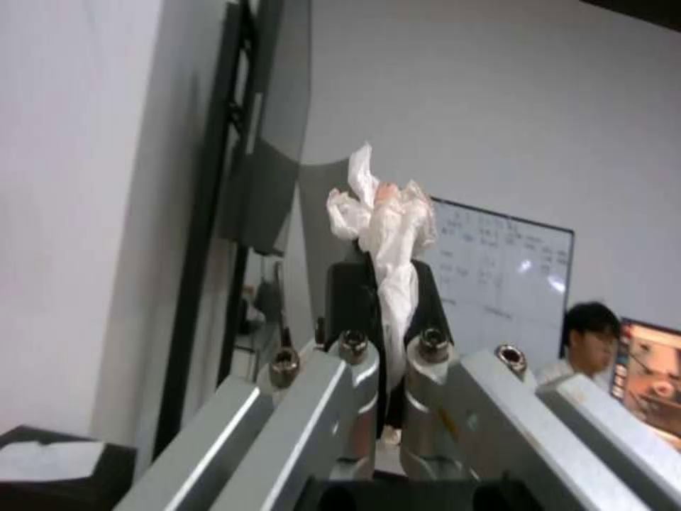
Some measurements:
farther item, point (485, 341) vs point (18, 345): point (485, 341)
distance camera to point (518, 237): 3.00 meters
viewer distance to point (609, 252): 3.09 meters
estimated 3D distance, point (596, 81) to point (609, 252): 1.18 meters
